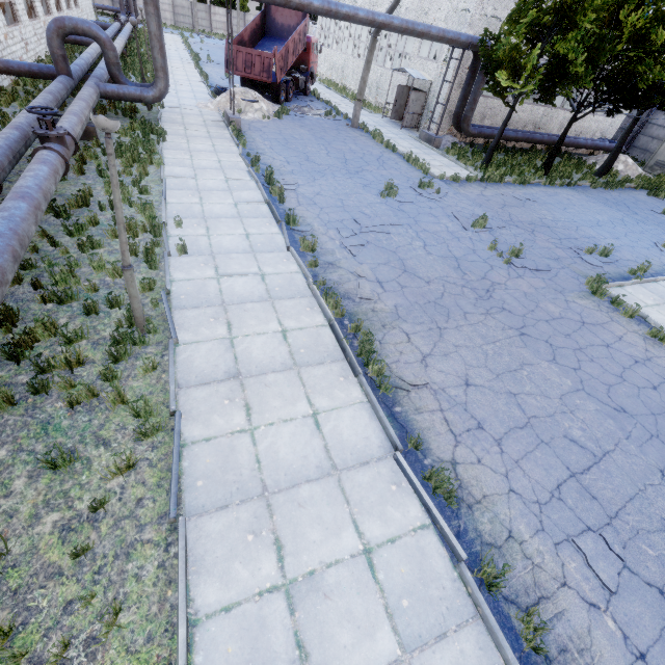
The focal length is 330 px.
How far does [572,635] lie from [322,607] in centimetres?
288

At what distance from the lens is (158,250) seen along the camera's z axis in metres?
8.00

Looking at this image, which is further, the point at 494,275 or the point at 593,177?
the point at 593,177

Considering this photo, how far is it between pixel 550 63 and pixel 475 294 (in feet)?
48.9

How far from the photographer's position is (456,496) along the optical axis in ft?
15.6

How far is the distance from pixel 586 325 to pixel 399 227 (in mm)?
6096

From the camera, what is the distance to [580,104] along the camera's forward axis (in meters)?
18.2

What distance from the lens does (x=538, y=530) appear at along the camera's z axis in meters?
4.59

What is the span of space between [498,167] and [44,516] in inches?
890

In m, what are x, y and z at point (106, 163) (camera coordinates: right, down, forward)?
(-7.27, -5.43, 10.70)

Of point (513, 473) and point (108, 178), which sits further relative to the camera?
point (108, 178)

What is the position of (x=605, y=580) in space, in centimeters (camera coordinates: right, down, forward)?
(347, 315, 423)

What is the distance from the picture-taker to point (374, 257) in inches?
373

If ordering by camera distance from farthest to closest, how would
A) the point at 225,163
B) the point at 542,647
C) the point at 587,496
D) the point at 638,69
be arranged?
1. the point at 638,69
2. the point at 225,163
3. the point at 587,496
4. the point at 542,647

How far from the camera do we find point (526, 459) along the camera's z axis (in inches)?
212

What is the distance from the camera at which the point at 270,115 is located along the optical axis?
1992 centimetres

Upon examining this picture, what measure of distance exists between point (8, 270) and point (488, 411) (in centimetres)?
824

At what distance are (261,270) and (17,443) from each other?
17.5 ft

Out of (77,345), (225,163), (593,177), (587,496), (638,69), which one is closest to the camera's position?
(587,496)

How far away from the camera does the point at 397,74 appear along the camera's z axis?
25359 mm

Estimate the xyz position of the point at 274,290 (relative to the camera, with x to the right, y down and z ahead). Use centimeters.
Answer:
(-132, -96, 759)

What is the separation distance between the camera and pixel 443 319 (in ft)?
25.6

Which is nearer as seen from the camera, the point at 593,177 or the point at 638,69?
the point at 638,69
